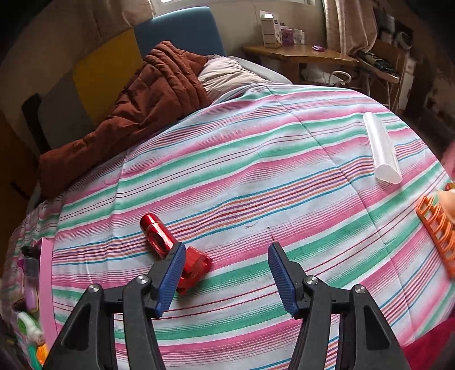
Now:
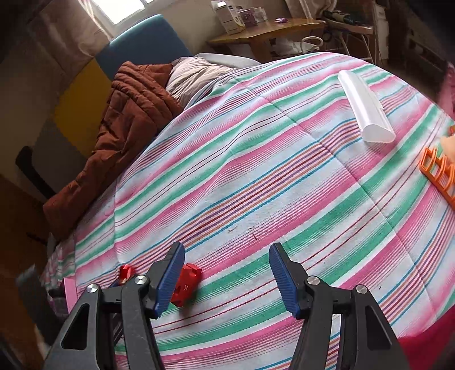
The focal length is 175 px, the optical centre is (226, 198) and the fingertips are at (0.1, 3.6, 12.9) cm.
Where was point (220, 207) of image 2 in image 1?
[241, 203]
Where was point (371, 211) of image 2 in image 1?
[373, 235]
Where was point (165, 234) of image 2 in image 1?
[176, 217]
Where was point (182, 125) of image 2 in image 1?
[210, 117]
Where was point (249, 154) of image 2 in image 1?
[276, 161]
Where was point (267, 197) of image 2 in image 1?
[288, 204]
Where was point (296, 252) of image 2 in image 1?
[308, 258]
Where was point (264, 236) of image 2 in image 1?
[281, 238]
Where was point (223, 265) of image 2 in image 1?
[235, 259]
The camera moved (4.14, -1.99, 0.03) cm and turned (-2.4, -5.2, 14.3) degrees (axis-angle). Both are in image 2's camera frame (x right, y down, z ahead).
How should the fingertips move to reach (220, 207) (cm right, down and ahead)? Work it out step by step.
Same point in image 1: (241, 203)
Lens distortion: small
With the camera's turn undone = (241, 203) rotated by (2.4, 5.2, -14.3) degrees = (257, 190)
Disparity in x = 257 - 220 = 37 px
Pixels from centre = 257 - 226 = 31 px
Depth = (focal length × move right - pixels from centre × move ahead) / disparity = (175 × 4.14 - 31 × 0.03) / 37 = (724.5 - 0.93) / 37 = 723.57 / 37 = 19.6 cm
Right of the camera = (x - centre x) × depth / focal length = (220 - 226) × 19.6 / 175 = -0.7 cm
Down from the camera = (y - centre y) × depth / focal length = (207 - 198) × 19.6 / 175 = 1.0 cm
Offset = (right, down, depth) - fingertips = (-0.7, 1.0, 19.6) - (0.1, 3.6, 12.9) = (-0.8, -2.6, 6.7) cm
If I closed now, would that point be between the fingertips? no
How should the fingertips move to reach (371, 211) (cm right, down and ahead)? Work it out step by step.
Same point in image 1: (373, 235)
Lens distortion: too large to triangulate
Estimated depth ≈ 12.6 cm
Right of the camera ≈ 14.0 cm
Down from the camera ≈ 1.2 cm
Offset = (right, down, depth) - fingertips = (14.0, 1.2, 12.6) - (0.1, 3.6, 12.9) = (13.9, -2.4, -0.3) cm
If I closed now, would that point be between the fingertips? no
